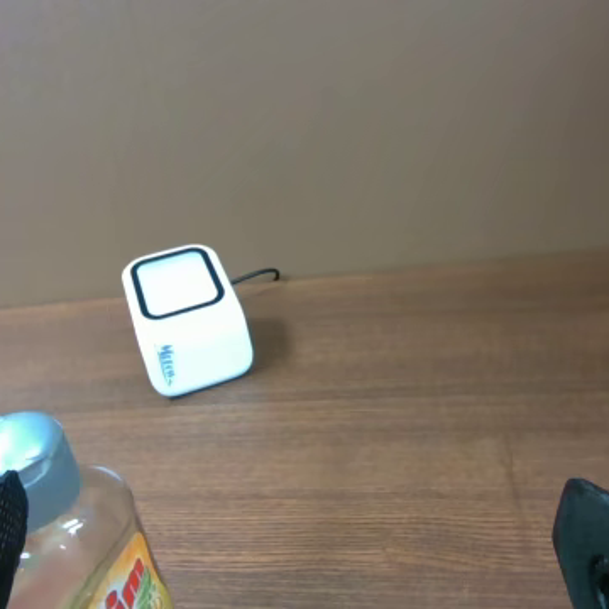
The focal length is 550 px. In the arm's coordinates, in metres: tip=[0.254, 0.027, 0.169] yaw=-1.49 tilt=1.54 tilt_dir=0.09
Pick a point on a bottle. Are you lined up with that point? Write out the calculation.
Bottle: at (87, 567)
Going straight down, the gripper lands: below the image
Gap right in the image ~ -0.074 m
Gap up in the image ~ 0.044 m
Image right, in the arm's axes = (cos(yaw), sin(yaw)) = (cos(-1.49), sin(-1.49)) = (0.081, -0.997)
Image up, in the arm's axes = (-sin(yaw), cos(yaw)) = (0.997, 0.081)
Move = gap right * image right + gap up * image up = -0.074 * (0.081, -0.997) + 0.044 * (0.997, 0.081) = (0.038, 0.077) m
Goal = tip + move = (0.254, 0.027) + (0.038, 0.077) = (0.292, 0.104) m
Length of the move = sqrt(0.038**2 + 0.077**2) = 0.086 m
Lined up (within 0.02 m)? 0.086 >= 0.02, so no
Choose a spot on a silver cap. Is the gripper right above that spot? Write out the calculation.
Silver cap: at (19, 442)
Going straight down, the gripper lands: below the image
Gap right in the image ~ -0.084 m
Gap up in the image ~ 0.054 m
Image right, in the arm's axes = (cos(yaw), sin(yaw)) = (cos(-1.49), sin(-1.49)) = (0.081, -0.997)
Image up, in the arm's axes = (-sin(yaw), cos(yaw)) = (0.997, 0.081)
Move = gap right * image right + gap up * image up = -0.084 * (0.081, -0.997) + 0.054 * (0.997, 0.081) = (0.047, 0.088) m
Goal = tip + move = (0.254, 0.027) + (0.047, 0.088) = (0.301, 0.115) m
Length of the move = sqrt(0.047**2 + 0.088**2) = 0.100 m
Lined up (within 0.02 m)? 0.100 >= 0.02, so no
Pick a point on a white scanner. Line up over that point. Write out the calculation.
White scanner: at (188, 318)
Going straight down, the gripper lands: below the image
Gap right in the image ~ -0.106 m
Gap up in the image ~ 0.328 m
Image right, in the arm's axes = (cos(yaw), sin(yaw)) = (cos(-1.49), sin(-1.49)) = (0.081, -0.997)
Image up, in the arm's axes = (-sin(yaw), cos(yaw)) = (0.997, 0.081)
Move = gap right * image right + gap up * image up = -0.106 * (0.081, -0.997) + 0.328 * (0.997, 0.081) = (0.318, 0.132) m
Goal = tip + move = (0.254, 0.027) + (0.318, 0.132) = (0.572, 0.159) m
Length of the move = sqrt(0.318**2 + 0.132**2) = 0.344 m
Already lined up (within 0.02 m)? 0.344 >= 0.02, so no
